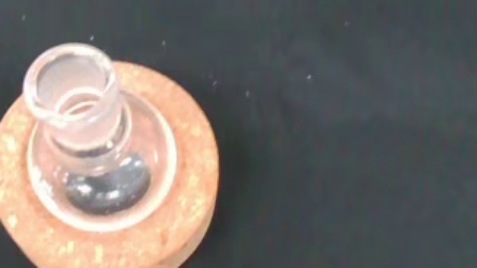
From this photo, how wide is the round-bottom flask near (102, 146)?
47 millimetres.
